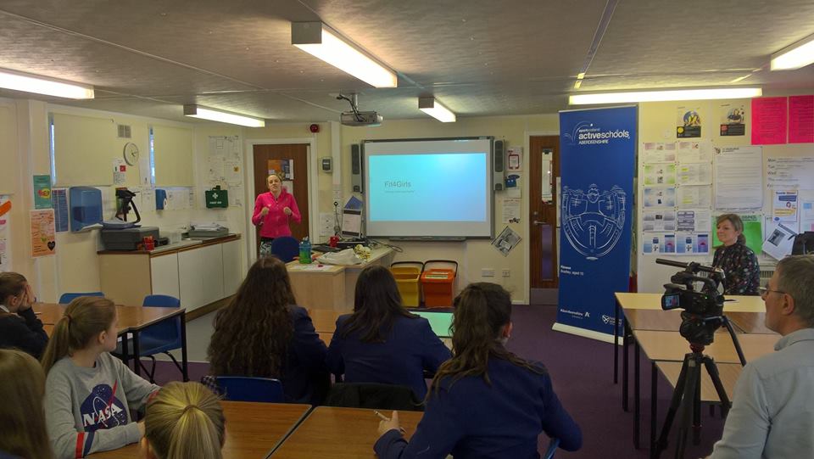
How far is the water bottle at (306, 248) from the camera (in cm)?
622.3
